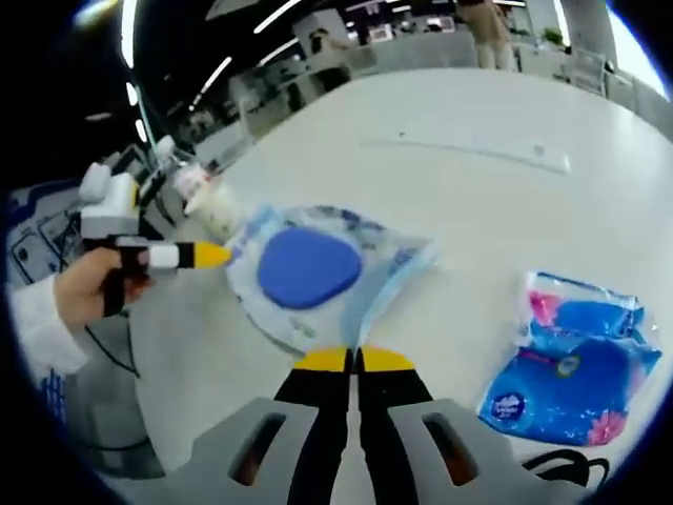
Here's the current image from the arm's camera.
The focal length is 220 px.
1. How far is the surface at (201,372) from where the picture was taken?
approx. 16.6 cm
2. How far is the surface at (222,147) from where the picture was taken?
approx. 153.8 cm
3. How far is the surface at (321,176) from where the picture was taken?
approx. 29.6 cm
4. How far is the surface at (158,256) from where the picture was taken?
approx. 14.8 cm
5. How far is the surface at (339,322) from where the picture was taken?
approx. 14.9 cm
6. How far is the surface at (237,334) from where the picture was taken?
approx. 18.2 cm
